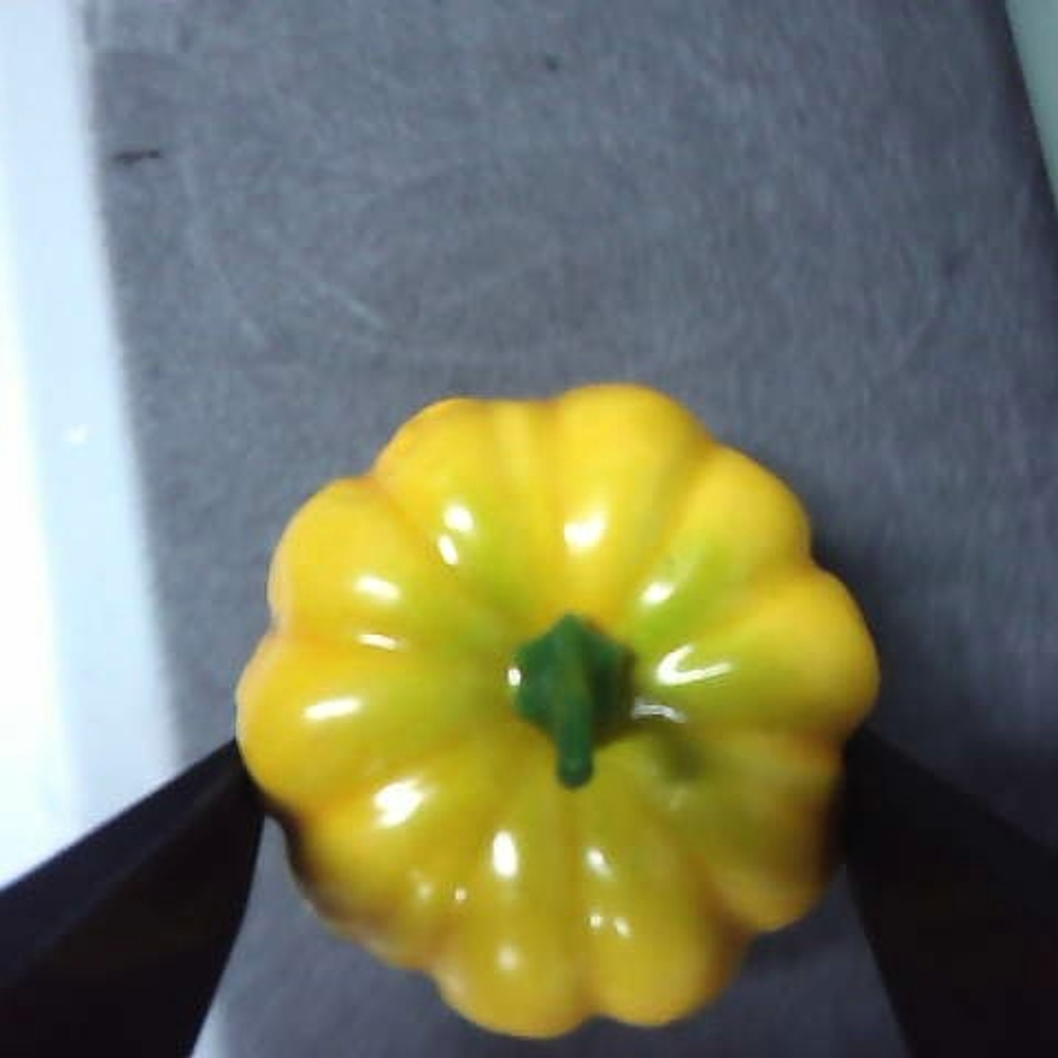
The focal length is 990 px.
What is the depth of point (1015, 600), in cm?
15.8
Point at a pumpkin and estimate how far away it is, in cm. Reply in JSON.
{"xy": [556, 702], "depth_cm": 9.5}
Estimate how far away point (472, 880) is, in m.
0.098
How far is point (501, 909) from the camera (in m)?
0.097
